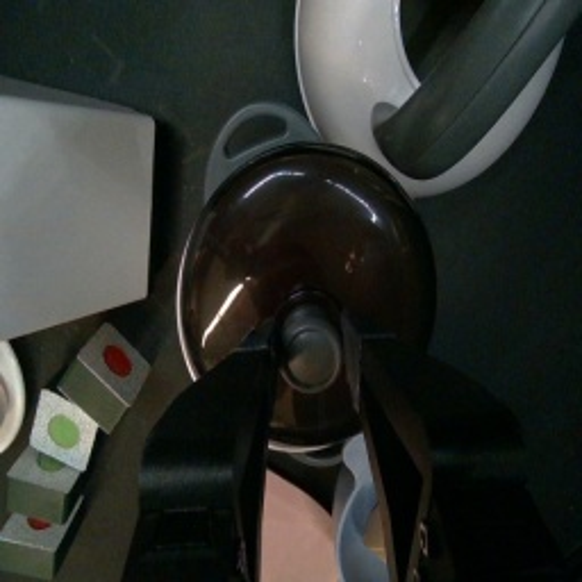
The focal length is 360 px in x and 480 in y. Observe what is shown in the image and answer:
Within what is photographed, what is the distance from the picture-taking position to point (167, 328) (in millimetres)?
232

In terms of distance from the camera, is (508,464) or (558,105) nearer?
(508,464)

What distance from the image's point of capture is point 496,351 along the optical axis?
24.7 centimetres

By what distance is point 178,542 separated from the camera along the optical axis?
0.218 feet

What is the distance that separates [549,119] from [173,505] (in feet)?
0.821

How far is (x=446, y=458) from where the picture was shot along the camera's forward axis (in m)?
0.071

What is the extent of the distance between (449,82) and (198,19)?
0.140m

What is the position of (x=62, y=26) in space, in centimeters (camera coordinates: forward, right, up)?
(18.7, -12.1, 10.6)

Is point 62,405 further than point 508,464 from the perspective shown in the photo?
Yes

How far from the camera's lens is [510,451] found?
0.071m

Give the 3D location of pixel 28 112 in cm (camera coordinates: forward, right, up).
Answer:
(13.2, -9.8, 5.0)

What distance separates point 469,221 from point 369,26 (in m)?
0.126

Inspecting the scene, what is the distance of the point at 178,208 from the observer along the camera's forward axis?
0.211 metres

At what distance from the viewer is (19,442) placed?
246 millimetres

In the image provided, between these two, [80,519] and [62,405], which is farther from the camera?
[80,519]

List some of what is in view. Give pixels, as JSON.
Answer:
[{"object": "dark glass pot lid", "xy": [292, 251]}, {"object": "grey pot", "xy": [255, 142]}, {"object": "white kettle", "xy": [433, 80]}]

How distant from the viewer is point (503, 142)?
6.73 inches

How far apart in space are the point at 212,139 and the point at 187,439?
0.517 ft
